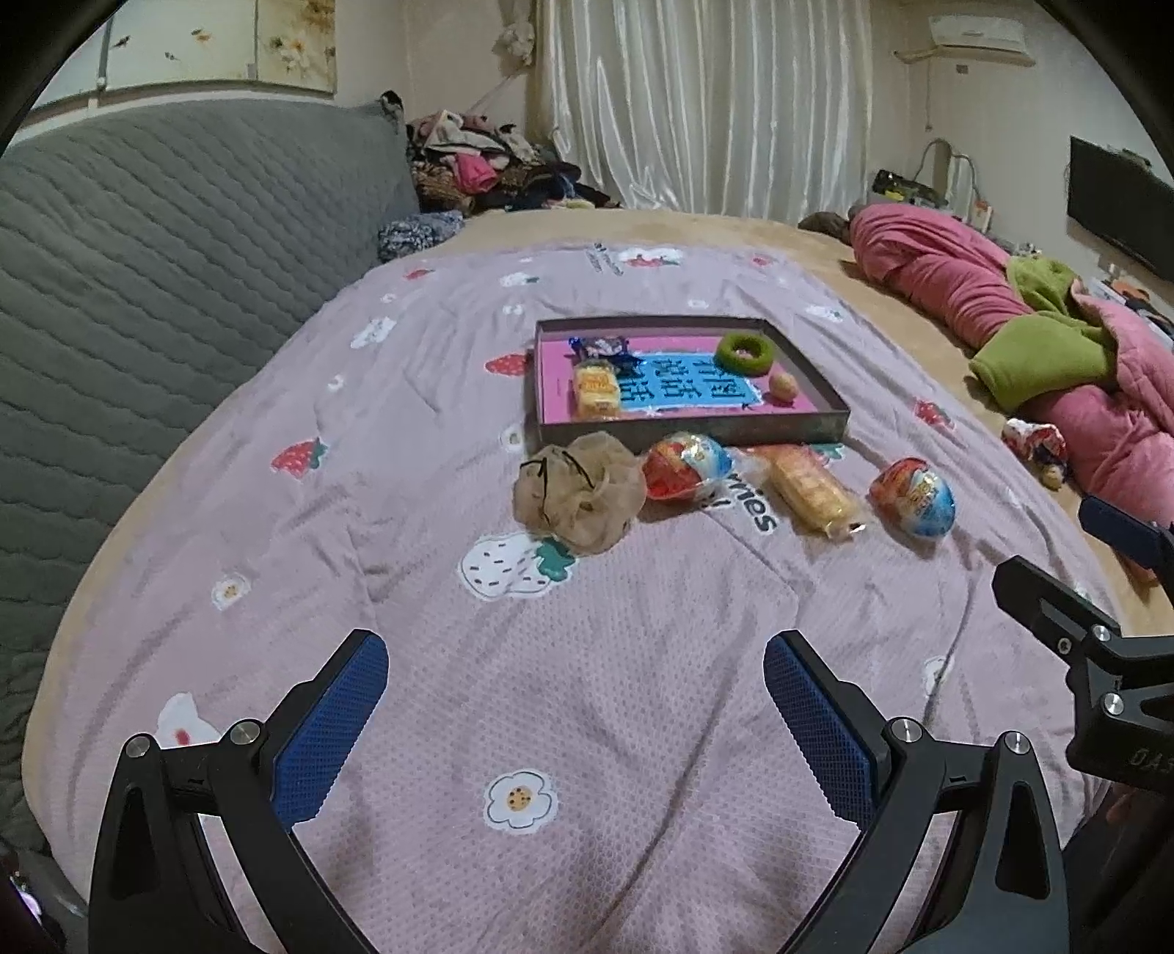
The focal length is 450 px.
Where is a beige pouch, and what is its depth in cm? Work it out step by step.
Pixel: (585, 492)
Edge pixels: (550, 533), (614, 438)
Apparent size = sqrt((614 - 550)^2 + (533 - 438)^2) = 115 px
Physical size ≈ 8.1 cm
Distance from the camera = focal length * physical size / apparent size = 450 * 8.1 / 115 = 31.7 cm
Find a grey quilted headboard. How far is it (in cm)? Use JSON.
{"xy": [258, 216], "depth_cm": 56.4}
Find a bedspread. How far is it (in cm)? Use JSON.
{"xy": [577, 766], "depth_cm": 19.7}
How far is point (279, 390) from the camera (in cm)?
46.8
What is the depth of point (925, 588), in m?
0.254
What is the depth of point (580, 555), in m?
0.297
